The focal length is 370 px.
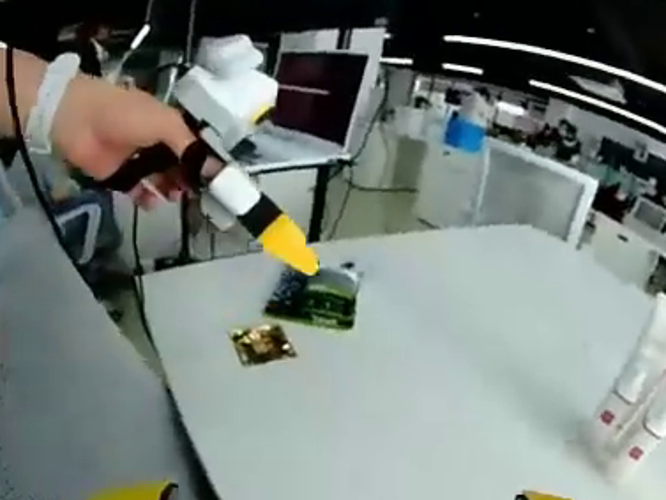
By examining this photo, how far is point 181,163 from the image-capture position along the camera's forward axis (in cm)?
24.3

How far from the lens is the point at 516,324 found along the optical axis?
52.5 cm

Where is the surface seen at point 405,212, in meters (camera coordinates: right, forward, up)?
(0.678, 3.494, 0.362)

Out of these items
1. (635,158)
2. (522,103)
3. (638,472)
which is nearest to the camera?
(638,472)

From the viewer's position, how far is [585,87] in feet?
14.778

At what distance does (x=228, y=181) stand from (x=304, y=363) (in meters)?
0.228

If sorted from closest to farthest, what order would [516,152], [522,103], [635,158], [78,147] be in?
1. [78,147]
2. [516,152]
3. [635,158]
4. [522,103]

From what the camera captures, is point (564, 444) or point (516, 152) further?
point (516, 152)

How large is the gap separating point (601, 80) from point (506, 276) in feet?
19.241

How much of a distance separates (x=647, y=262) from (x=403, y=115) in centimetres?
251.5

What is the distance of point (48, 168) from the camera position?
112.9 centimetres

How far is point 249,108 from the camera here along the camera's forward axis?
25.6 centimetres

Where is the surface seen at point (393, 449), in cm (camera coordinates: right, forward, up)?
(5.3, 29.2, -17.4)

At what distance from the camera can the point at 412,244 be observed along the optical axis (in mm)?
746

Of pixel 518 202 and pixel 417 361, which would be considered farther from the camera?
pixel 518 202

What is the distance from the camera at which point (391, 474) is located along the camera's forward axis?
267 millimetres

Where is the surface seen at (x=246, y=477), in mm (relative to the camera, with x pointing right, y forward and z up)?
(-70, 247, -175)

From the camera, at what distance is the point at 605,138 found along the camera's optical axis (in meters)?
4.355

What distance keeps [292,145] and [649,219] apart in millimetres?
3812

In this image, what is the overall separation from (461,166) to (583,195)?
1.860 m

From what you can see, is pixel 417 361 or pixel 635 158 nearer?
pixel 417 361

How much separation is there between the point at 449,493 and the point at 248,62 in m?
0.377

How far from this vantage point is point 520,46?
4367 millimetres
